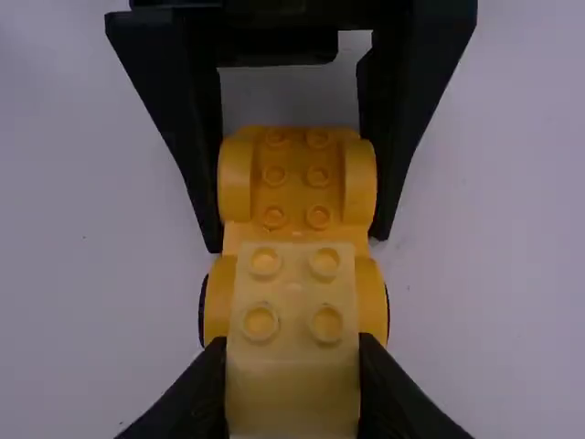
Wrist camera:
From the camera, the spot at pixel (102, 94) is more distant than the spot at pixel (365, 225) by 0.051 meters.
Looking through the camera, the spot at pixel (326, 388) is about 0.084 meters away.
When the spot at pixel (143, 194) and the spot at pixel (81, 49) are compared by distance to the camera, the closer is the spot at pixel (143, 194).
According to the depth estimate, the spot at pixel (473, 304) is 0.140 meters from the camera.
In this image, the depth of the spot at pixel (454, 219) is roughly 0.152 meters.
